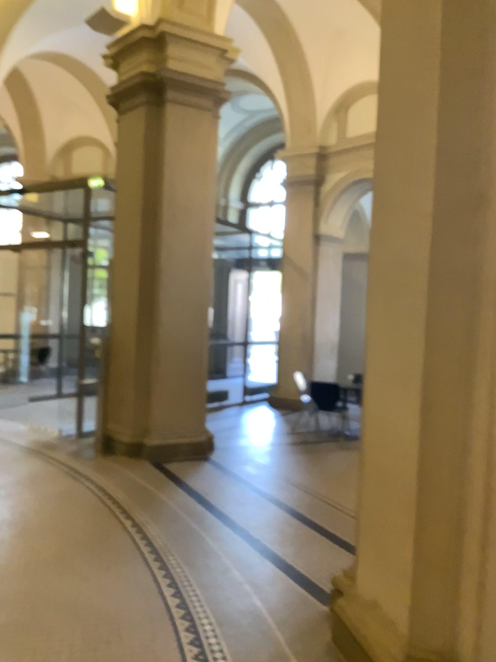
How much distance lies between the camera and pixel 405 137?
249cm

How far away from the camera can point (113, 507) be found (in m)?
4.49

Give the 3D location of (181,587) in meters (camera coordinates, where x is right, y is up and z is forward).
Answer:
(-0.39, -1.54, 3.26)

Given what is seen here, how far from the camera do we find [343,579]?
9.20 ft

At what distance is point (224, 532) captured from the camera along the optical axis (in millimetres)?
4105

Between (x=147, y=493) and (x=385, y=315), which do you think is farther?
(x=147, y=493)

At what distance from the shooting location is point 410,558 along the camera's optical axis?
2.28m

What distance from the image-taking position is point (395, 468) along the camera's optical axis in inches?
96.4

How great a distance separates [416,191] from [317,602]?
2324 millimetres

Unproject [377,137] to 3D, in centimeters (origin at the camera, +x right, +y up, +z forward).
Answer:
(65, 92, 276)

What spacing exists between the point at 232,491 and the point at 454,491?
301cm

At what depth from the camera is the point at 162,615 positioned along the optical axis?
294 cm

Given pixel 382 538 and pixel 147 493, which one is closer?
pixel 382 538

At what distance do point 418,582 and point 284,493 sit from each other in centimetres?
277

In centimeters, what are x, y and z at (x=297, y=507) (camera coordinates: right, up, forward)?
(42, -154, 469)

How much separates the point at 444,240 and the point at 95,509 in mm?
3453

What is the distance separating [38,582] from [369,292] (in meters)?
2.52

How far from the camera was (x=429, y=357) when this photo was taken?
7.48ft

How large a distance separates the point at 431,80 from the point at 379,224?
0.65m

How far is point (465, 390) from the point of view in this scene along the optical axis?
7.25 ft
